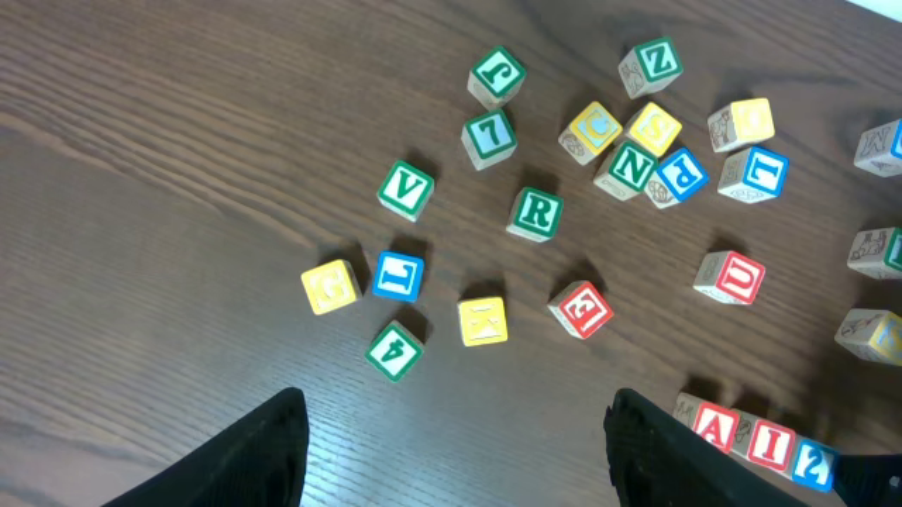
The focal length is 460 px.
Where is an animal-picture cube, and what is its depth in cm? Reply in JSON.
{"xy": [594, 131], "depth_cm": 32.8}
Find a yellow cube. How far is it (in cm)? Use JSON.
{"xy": [484, 323], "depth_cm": 31.4}
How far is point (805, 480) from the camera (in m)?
0.316
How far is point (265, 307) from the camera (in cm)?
33.6
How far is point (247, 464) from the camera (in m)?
0.069
